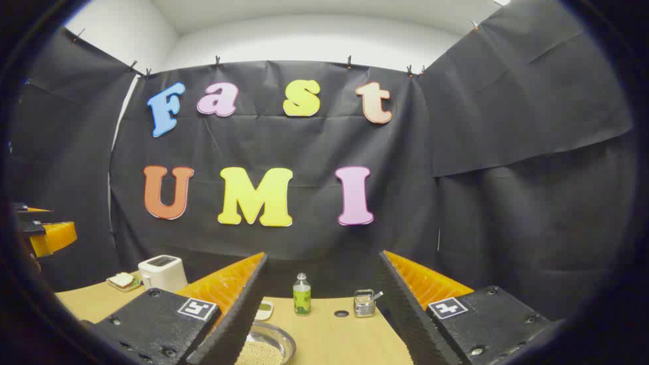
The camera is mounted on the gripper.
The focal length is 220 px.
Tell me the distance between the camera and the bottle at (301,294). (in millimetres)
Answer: 629 millimeters
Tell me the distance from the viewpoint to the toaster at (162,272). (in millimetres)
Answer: 553 millimeters
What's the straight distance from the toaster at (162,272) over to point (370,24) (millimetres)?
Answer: 2473 millimeters
